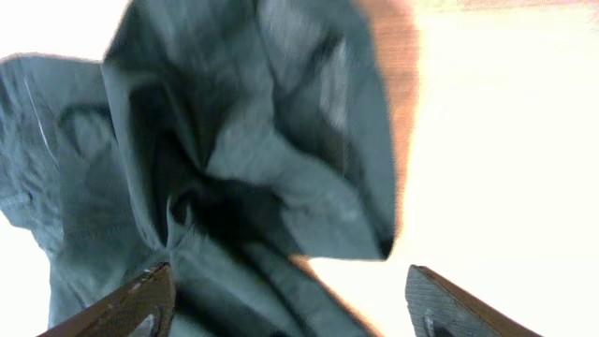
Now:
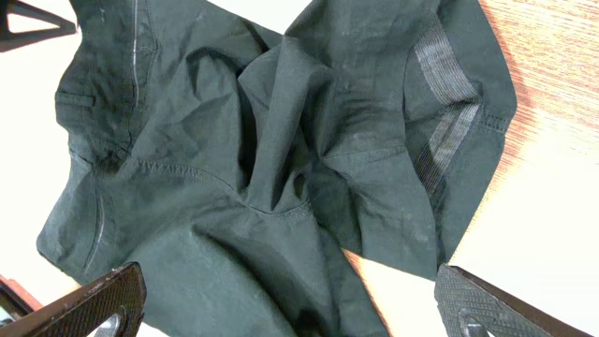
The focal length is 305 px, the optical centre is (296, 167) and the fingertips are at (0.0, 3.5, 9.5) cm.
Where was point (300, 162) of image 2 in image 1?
[176, 184]
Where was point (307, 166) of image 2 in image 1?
[192, 184]
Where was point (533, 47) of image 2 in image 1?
out of view
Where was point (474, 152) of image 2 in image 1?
[361, 96]
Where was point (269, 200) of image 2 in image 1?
[157, 238]
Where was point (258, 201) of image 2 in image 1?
[153, 241]
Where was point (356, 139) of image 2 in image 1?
[229, 136]
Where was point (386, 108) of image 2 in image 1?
[256, 89]
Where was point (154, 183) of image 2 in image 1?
[99, 251]
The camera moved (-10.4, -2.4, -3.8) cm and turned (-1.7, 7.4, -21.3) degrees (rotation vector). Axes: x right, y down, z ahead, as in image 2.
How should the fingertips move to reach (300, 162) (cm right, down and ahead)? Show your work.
In image 1: (176, 184)
Lens distortion: small
Without the rotation = (176, 184) rotated by (1.7, -7.4, 21.3) degrees = (132, 121)
Parallax in x = 132 − 300 = -168 px
Pixels from centre = 132 − 296 = -164 px
Depth = (focal length × move right − pixels from centre × move ahead) ÷ parallax = (305 × (-10.4) − (-164) × (-3.8)) ÷ (-168) = (-3172 − 623.2) ÷ (-168) = -3795.2 ÷ (-168) = 22.6 cm
Right of the camera = (x − centre x) × depth ÷ focal length = (300 − 296) × 22.6 ÷ 305 = 0.3 cm
Down from the camera = (y − centre y) × depth ÷ focal length = (162 − 167) × 22.6 ÷ 305 = -0.4 cm
From the fingertips = (right, down, depth) − fingertips = (0.3, -0.4, 22.6) − (0.0, 3.5, 9.5) = (0.3, -3.9, 13.1) cm
Would the fingertips close on that exact spot? no
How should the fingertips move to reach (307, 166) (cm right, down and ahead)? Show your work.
In image 1: (192, 184)
Lens distortion: small
Without the rotation = (192, 184) rotated by (1.7, -7.4, 21.3) degrees = (149, 127)
Parallax in x = 149 − 307 = -158 px
Pixels from centre = 149 − 296 = -147 px
Depth = (focal length × move right − pixels from centre × move ahead) ÷ parallax = (305 × (-10.4) − (-147) × (-3.8)) ÷ (-158) = (-3172 − 558.6) ÷ (-158) = -3730.6 ÷ (-158) = 23.6 cm
Right of the camera = (x − centre x) × depth ÷ focal length = (307 − 296) × 23.6 ÷ 305 = 0.9 cm
Down from the camera = (y − centre y) × depth ÷ focal length = (166 − 167) × 23.6 ÷ 305 = -0.1 cm
From the fingertips = (right, down, depth) − fingertips = (0.9, -0.1, 23.6) − (0.0, 3.5, 9.5) = (0.9, -3.6, 14.1) cm
Would the fingertips close on that exact spot? no
